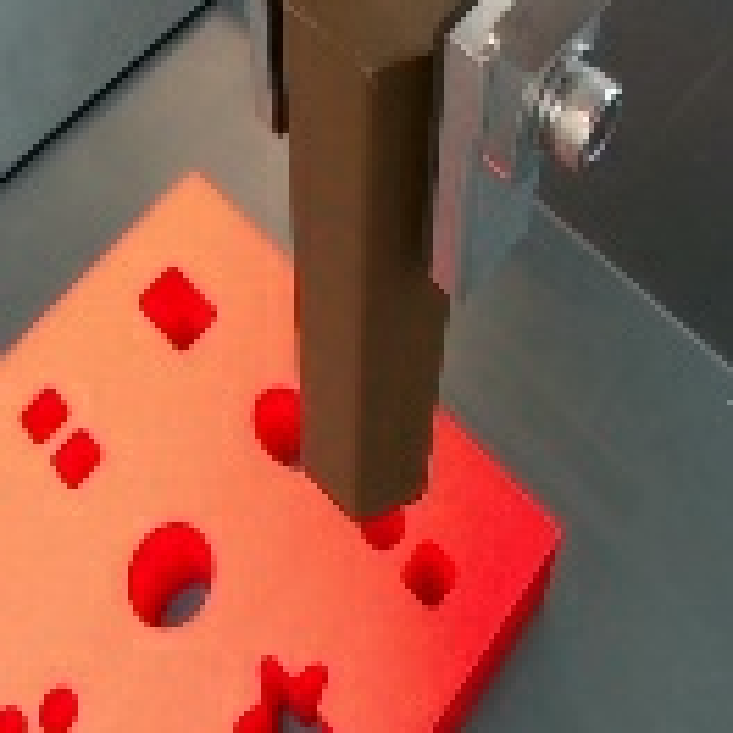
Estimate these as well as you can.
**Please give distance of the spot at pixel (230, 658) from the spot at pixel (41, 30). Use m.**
about 0.333 meters

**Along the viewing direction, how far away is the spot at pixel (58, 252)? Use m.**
about 0.485 meters

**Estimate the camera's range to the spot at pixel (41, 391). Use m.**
about 0.388 meters

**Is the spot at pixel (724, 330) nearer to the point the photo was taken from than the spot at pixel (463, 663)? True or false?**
false

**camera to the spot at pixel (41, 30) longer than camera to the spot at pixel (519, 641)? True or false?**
true

